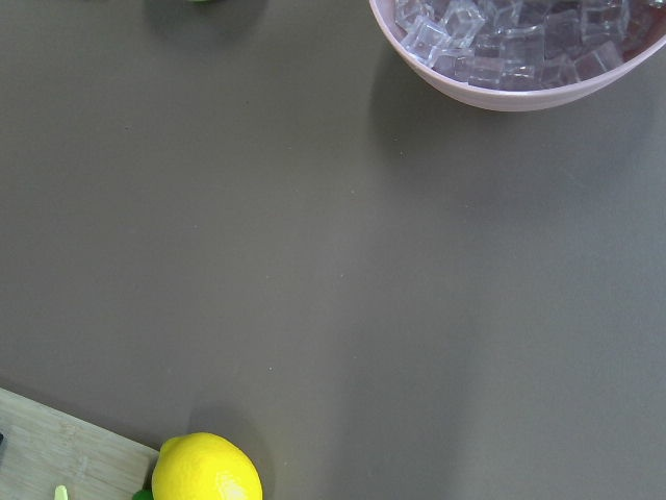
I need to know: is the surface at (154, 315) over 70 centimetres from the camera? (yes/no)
no

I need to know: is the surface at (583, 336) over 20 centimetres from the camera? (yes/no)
yes

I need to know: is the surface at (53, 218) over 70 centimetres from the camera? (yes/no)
no

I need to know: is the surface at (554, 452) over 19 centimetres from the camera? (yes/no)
yes

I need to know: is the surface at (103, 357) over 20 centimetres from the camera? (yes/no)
yes

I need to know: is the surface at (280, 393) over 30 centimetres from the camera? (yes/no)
yes

